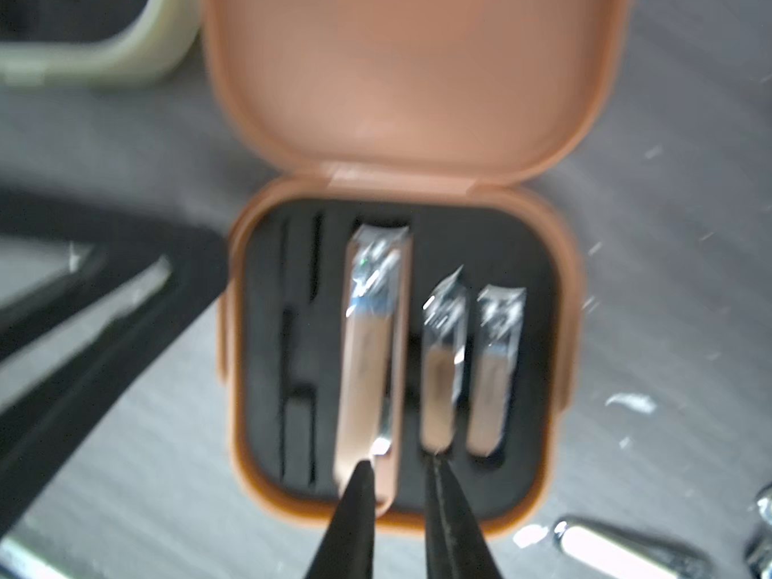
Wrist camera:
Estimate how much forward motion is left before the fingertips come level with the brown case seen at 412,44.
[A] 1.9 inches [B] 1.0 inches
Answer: [A] 1.9 inches
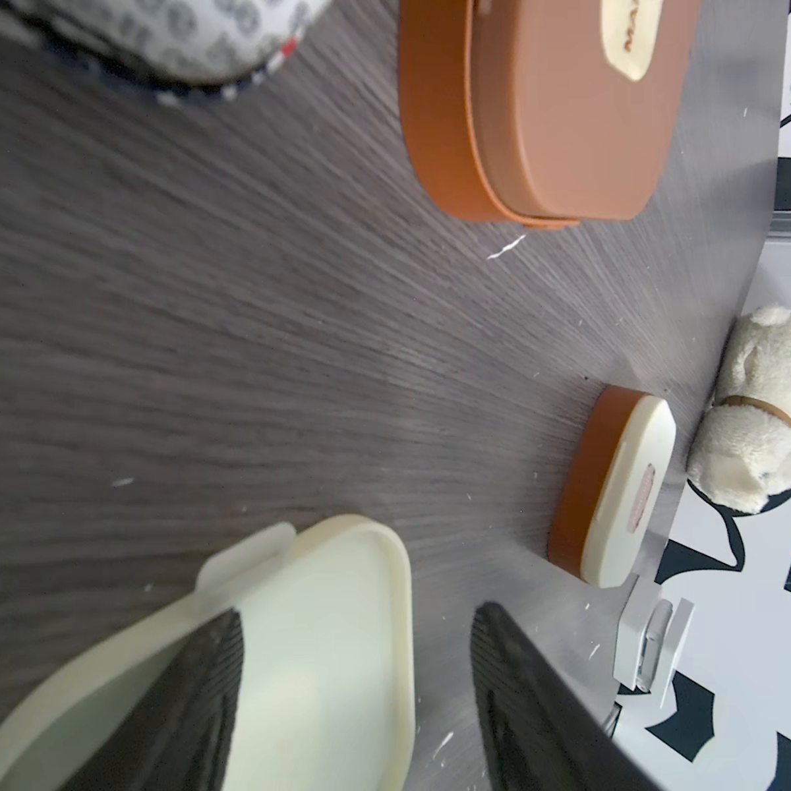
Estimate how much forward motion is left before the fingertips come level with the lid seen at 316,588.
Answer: 0.6 inches
